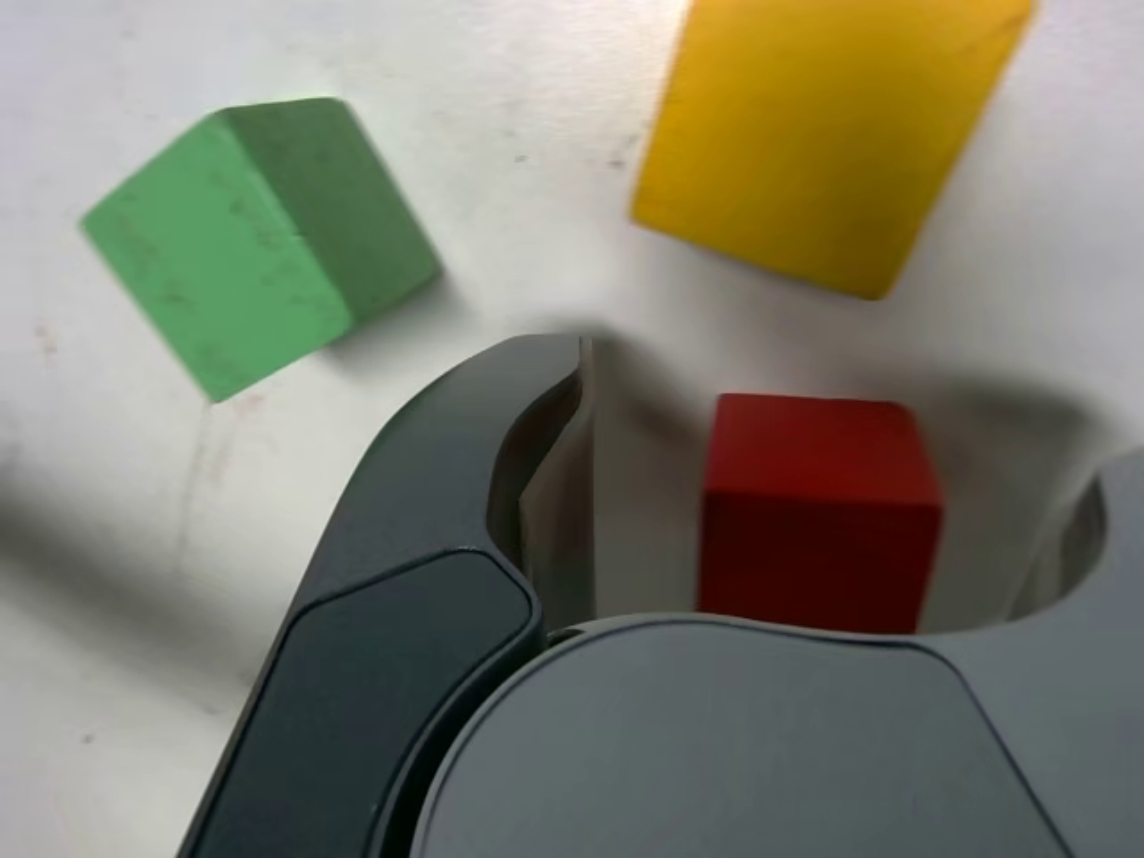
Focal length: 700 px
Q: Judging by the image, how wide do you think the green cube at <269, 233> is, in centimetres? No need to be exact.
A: 5 centimetres
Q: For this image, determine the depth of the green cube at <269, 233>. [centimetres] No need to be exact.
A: 11 centimetres
